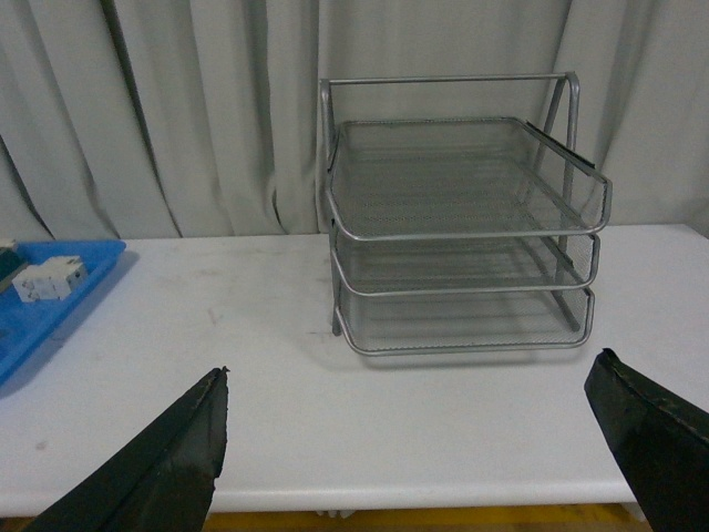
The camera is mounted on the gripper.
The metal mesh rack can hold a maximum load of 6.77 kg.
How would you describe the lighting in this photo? Soft, even and slightly dim
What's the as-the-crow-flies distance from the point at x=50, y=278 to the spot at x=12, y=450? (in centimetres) Approximately 25.0 cm.
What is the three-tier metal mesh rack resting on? The white table
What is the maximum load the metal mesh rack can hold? The metal mesh rack can hold up to 6.77 kg.
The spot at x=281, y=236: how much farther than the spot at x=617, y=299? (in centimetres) Close to 16.8 cm.
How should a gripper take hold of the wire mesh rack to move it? Grip it firmly by its metal tube frame rather than the thin mesh, and keep it level as you lift.
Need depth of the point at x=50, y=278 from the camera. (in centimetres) It's roughly 57.4 cm from the lens.
